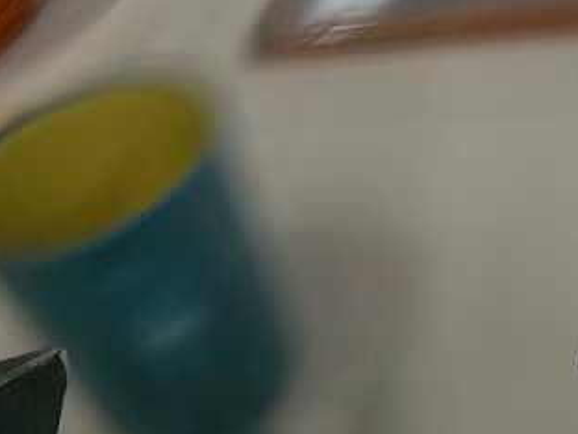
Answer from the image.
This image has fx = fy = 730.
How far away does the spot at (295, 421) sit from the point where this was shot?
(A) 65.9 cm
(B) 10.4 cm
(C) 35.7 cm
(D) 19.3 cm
D
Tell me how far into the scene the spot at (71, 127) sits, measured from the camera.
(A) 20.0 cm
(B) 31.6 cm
A
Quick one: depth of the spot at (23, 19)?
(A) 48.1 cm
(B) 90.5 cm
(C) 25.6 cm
A
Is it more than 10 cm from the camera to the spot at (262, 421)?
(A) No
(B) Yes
B
